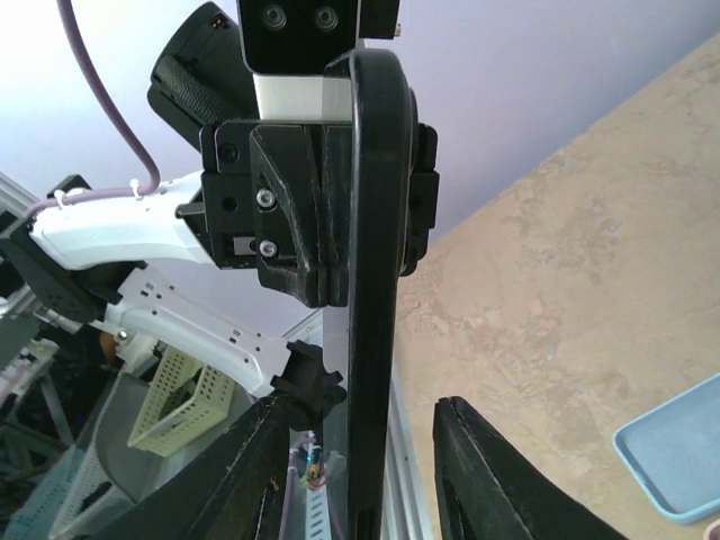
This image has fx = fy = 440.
If I'm looking through this camera, how far away is the point at column 161, row 384?
Options: 98 cm | 204 cm
98 cm

Which is closest to the camera between the point at column 66, row 398 and the point at column 331, row 212?
Options: the point at column 331, row 212 | the point at column 66, row 398
the point at column 331, row 212

Estimate the depth separation of the point at column 191, row 385 relative to the point at column 604, row 273.
Options: 76 cm | 52 cm
52 cm

Give me the depth of the point at column 444, row 415.
Options: 8 cm | 15 cm | 26 cm
8 cm

Along the viewing direction, how far away is the point at column 645, row 430?
Options: 8 cm | 35 cm | 13 cm | 22 cm
35 cm

